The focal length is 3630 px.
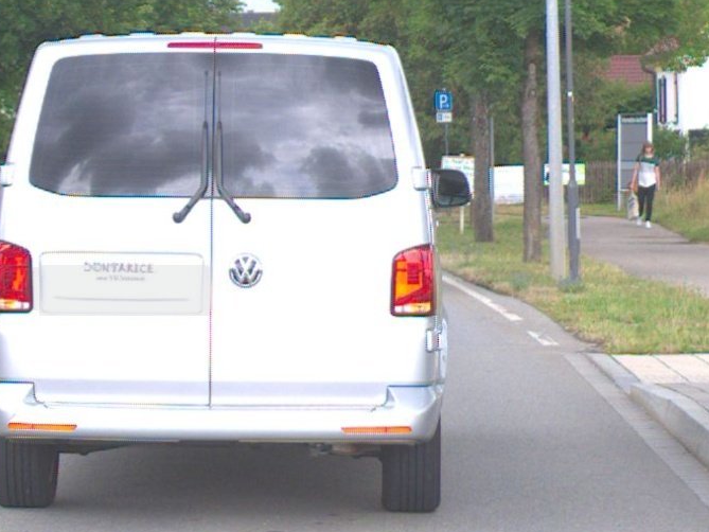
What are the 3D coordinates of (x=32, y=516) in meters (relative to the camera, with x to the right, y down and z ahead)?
(-1.27, 0.98, 14.37)

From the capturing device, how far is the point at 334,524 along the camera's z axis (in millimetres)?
14686

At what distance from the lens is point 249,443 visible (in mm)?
13861

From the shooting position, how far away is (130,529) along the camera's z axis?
1432 cm

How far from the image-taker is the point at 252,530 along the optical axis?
14.4 metres

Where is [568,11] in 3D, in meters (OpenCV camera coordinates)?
(2.66, -3.14, 44.96)

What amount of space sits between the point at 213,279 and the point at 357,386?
69cm

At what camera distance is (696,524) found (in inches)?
586

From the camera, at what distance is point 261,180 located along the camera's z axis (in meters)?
13.9

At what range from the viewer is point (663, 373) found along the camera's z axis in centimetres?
2395

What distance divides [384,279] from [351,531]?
1142 mm

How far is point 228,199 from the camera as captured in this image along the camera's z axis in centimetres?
1398

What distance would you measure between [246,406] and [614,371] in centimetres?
1097

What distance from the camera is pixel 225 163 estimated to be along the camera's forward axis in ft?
45.9

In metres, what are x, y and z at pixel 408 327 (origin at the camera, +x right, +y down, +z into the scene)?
(0.21, 0.24, 14.02)
